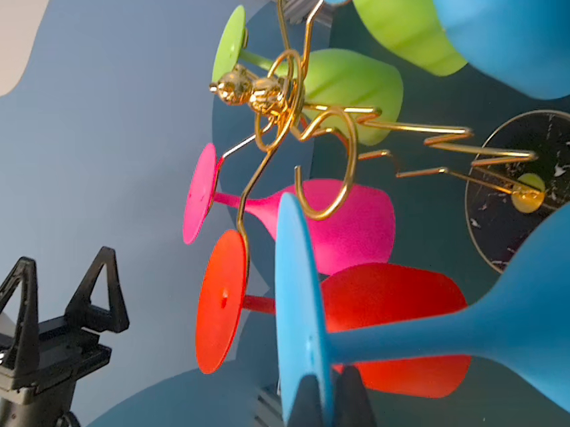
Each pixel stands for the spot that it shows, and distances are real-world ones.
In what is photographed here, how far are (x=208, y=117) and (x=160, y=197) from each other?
164 mm

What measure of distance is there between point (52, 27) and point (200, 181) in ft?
1.805

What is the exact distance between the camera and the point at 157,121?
0.819 meters

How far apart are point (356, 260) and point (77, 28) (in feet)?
2.117

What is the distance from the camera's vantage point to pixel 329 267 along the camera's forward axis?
0.401 meters

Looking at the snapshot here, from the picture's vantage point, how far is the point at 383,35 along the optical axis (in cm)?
33.8

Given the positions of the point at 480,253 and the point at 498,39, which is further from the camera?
the point at 480,253

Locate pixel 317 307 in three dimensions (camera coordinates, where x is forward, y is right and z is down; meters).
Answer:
(0.096, 0.007, 0.017)

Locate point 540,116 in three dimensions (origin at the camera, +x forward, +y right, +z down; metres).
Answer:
(0.415, 0.252, -0.089)

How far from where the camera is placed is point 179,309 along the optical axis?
0.844m

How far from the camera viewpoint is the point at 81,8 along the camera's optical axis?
75.9cm

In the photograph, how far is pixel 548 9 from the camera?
0.224 meters

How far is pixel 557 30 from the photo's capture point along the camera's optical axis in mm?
229

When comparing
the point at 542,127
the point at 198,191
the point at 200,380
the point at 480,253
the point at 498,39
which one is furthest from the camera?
the point at 200,380

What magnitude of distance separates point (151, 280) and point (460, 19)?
2.289 feet

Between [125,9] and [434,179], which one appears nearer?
[434,179]

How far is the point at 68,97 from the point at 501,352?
2.607 ft

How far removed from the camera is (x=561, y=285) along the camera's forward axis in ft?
0.342

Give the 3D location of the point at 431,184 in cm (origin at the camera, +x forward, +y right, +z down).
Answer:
(56.4, 18.9, -3.7)

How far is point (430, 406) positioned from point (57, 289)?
0.574 m

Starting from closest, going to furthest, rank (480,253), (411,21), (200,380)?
1. (411,21)
2. (480,253)
3. (200,380)

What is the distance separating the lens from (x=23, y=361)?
0.385m

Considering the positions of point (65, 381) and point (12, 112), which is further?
point (12, 112)
